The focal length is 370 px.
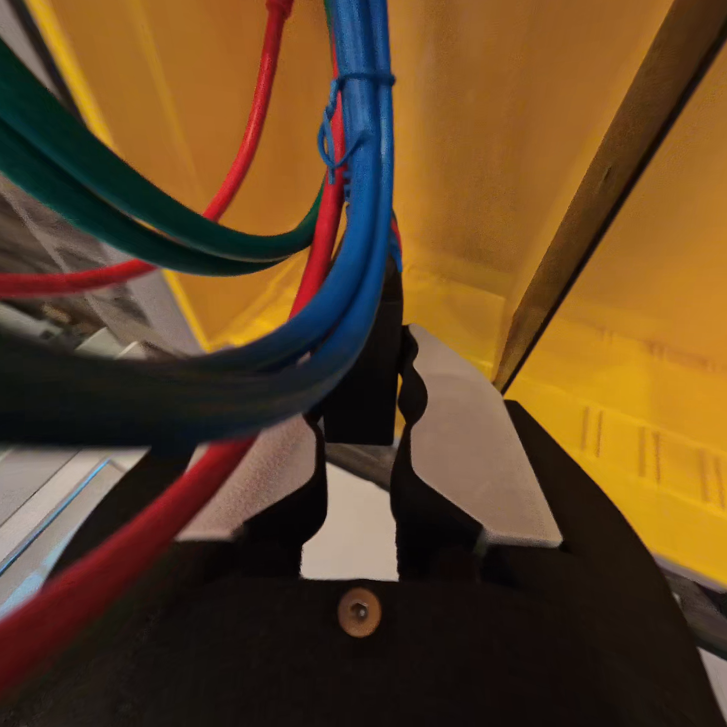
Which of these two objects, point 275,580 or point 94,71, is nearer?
point 275,580

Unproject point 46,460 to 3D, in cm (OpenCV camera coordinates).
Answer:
(-219.6, 66.9, 255.1)

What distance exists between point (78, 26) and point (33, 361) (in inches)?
4.46

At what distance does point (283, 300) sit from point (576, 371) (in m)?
0.16

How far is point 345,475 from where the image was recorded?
2673 millimetres

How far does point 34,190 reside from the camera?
5.6 cm

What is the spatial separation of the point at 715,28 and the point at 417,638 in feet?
0.36

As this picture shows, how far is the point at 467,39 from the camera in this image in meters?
0.13

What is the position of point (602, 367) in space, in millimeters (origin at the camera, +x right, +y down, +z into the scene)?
(120, 2, 183)

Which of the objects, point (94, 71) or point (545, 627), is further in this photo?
point (94, 71)

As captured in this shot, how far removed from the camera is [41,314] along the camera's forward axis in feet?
11.57

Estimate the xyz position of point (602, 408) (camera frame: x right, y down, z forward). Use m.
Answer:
(0.112, 0.021, 0.172)

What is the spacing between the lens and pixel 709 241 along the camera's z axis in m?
0.15

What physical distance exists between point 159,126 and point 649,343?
238 millimetres

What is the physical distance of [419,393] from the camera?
9.7 centimetres

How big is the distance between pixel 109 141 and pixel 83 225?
71 millimetres

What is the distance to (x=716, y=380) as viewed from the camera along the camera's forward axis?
0.18 meters

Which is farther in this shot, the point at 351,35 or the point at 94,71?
the point at 94,71

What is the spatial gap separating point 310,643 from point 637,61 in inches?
7.17

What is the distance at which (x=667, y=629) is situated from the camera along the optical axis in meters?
0.05

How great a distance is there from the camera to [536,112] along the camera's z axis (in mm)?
141
